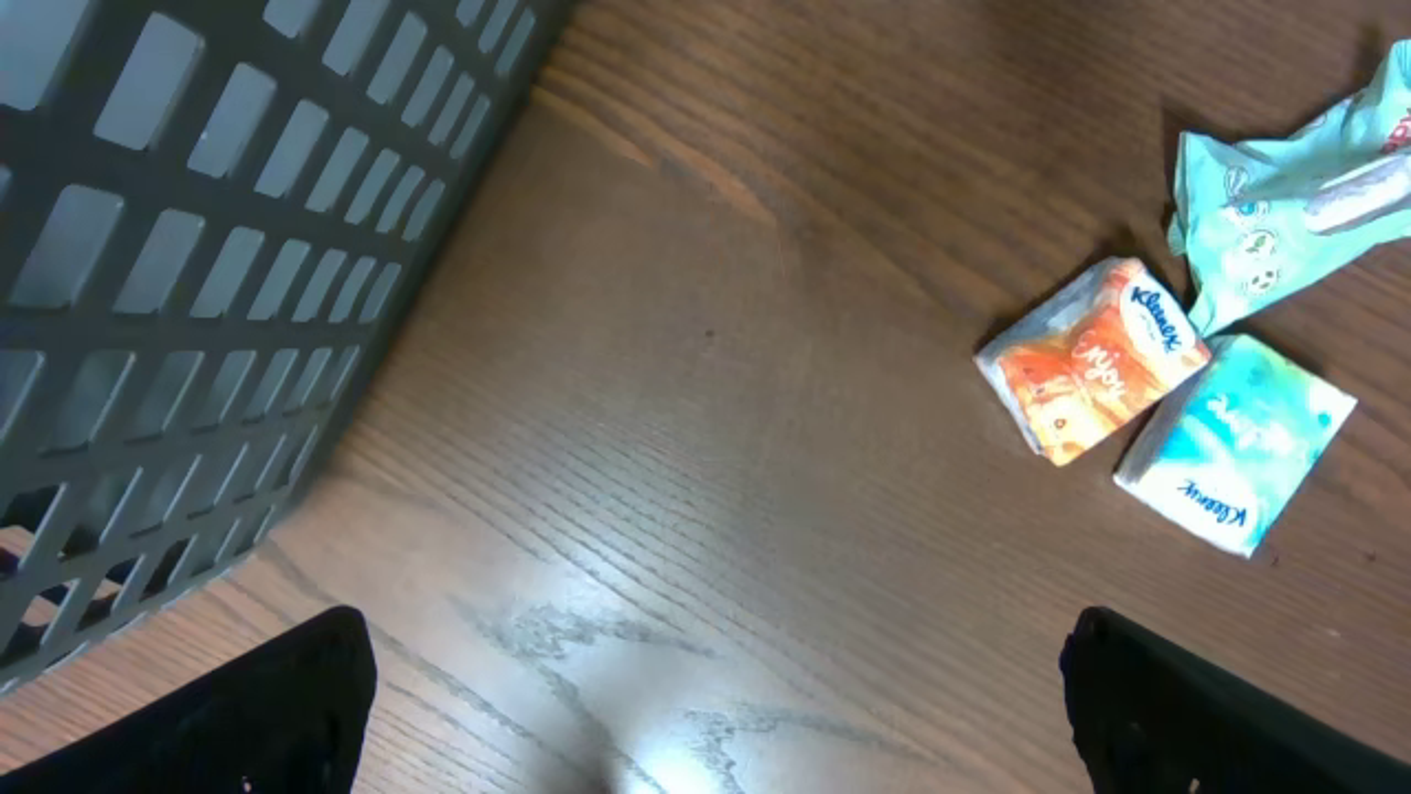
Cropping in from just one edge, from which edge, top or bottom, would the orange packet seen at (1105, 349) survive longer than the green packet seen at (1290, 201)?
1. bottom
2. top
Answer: 2.
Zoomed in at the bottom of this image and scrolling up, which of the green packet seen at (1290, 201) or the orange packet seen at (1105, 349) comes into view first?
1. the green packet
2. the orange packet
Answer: 2.
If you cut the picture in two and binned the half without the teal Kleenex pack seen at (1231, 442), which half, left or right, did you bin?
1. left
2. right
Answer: 1.
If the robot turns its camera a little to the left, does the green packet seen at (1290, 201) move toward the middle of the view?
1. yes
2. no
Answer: 2.
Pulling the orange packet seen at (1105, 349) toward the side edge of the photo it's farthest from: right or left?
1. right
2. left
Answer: 2.
